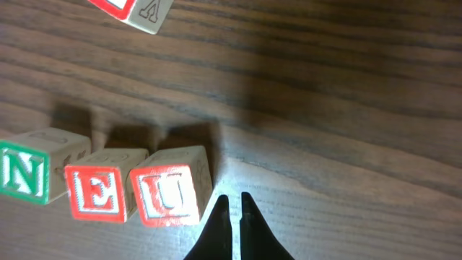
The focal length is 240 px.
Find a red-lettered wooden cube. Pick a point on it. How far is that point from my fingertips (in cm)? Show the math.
Where the fingertips would meet: pixel (228, 214), depth ≈ 9.5 cm
Red-lettered wooden cube: pixel (170, 178), depth ≈ 10.8 cm
Ahead = object depth − fingertip depth = 10.8 − 9.5 = 1.3 cm
Right of the fingertips ≈ -2.6 cm
Down from the fingertips ≈ -1.2 cm
Straight-line distance = √(ahead² + right² + down²) = √(1.3² + (-2.6)² + (-1.2)²) = 3.1 cm
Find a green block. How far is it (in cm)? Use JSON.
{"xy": [24, 162], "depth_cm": 11.5}
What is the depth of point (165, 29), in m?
0.124
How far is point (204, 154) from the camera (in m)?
0.132
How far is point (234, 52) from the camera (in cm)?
12.1
